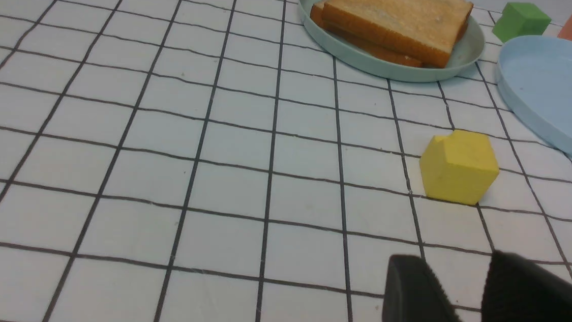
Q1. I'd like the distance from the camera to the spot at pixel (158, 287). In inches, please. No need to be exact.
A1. 9 inches.

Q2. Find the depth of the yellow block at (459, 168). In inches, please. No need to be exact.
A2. 11 inches.

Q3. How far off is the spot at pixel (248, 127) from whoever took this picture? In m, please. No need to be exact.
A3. 0.33 meters.

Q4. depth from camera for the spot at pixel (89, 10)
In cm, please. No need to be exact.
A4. 39 centimeters.

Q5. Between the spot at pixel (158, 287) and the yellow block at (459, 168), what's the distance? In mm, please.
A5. 192 millimeters.

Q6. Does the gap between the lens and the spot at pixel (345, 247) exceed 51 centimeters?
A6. No.

